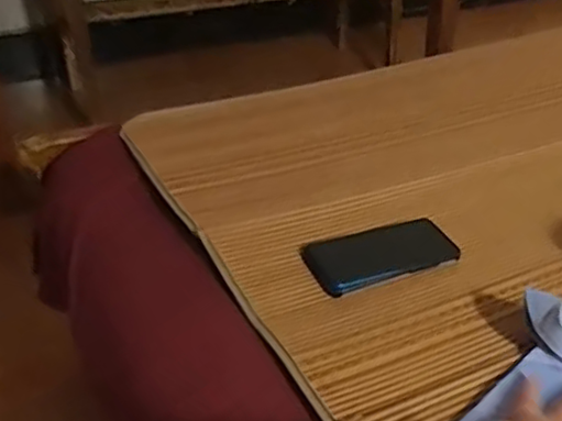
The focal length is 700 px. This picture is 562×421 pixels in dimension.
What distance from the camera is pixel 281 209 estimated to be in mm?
816

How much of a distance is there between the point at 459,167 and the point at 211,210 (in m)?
0.333

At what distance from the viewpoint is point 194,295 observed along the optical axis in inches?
32.10

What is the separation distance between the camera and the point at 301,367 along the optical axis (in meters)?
0.617

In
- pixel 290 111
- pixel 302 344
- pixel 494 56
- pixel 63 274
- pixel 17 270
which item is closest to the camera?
pixel 302 344

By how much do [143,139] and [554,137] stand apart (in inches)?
22.80

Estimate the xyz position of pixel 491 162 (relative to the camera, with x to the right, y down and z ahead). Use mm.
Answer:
(288, -66, 937)

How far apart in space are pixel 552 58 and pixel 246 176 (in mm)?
625

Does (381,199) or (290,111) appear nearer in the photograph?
(381,199)

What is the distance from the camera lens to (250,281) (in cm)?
71.2

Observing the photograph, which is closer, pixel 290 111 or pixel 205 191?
pixel 205 191

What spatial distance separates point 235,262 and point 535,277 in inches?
12.68

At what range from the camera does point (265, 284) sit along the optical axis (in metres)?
0.717

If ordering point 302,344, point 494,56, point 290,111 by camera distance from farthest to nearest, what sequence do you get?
point 494,56 > point 290,111 > point 302,344

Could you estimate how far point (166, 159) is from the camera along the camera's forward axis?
3.042ft

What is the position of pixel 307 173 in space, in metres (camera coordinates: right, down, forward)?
(0.035, -0.046, 0.896)

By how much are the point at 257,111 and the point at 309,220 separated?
0.276 meters

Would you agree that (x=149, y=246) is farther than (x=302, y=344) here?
Yes

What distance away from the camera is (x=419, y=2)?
2.339 m

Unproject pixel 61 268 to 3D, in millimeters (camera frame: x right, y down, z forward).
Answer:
(-267, 74, 906)

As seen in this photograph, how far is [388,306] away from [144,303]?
0.311 m

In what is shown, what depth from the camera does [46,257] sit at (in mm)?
934

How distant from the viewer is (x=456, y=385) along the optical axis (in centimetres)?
60.9
